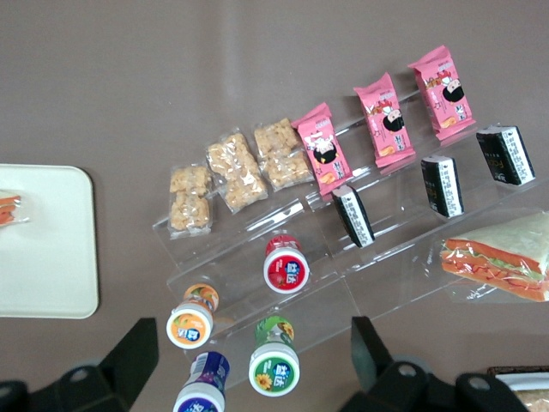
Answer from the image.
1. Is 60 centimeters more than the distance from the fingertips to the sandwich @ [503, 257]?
yes
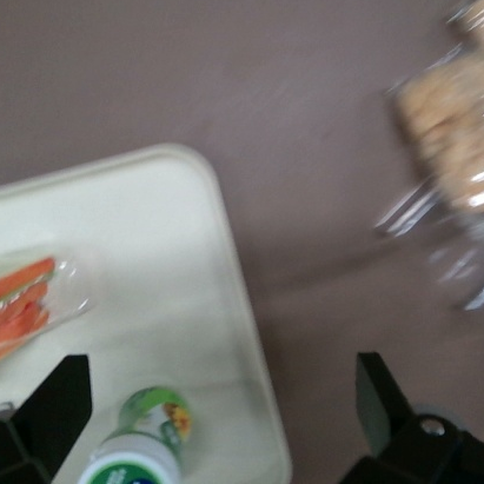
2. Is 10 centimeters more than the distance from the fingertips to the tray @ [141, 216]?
no
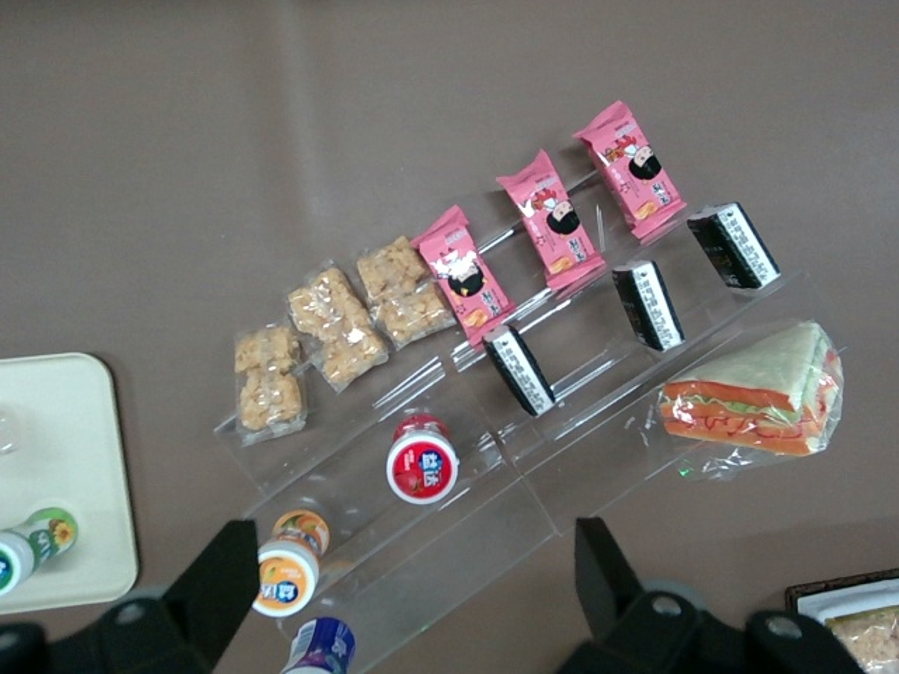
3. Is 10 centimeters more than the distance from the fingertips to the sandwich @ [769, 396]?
no
